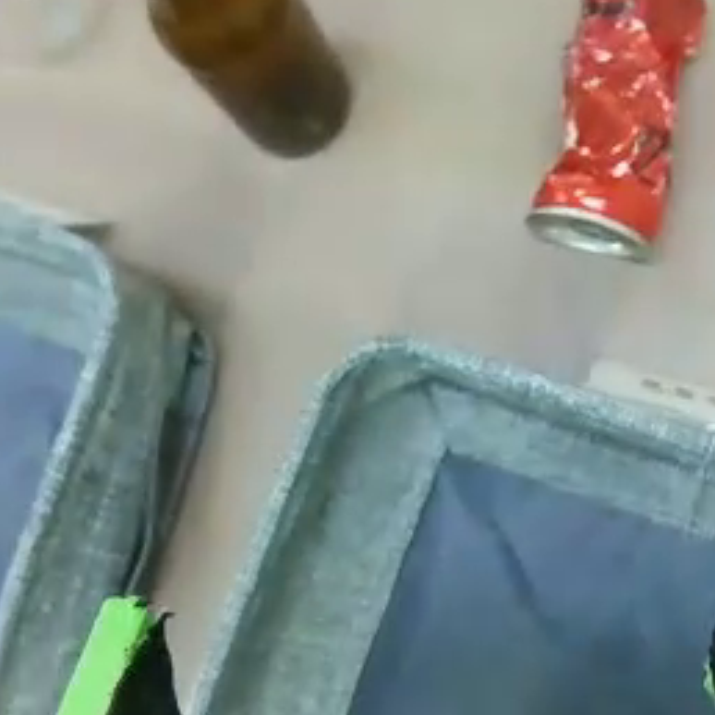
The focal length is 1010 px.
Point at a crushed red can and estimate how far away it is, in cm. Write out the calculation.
Location: (613, 103)
Edge pixels: (563, 88), (677, 114)
Apparent size = √((677 - 563)² + (114 - 88)²) = 117 px
Actual size ≈ 4.7 cm
Distance = focal length × actual size / apparent size = 1010 × 4.7 / 117 = 40.6 cm
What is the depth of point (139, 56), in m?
0.468
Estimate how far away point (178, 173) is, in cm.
45.4
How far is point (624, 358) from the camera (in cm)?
40.7
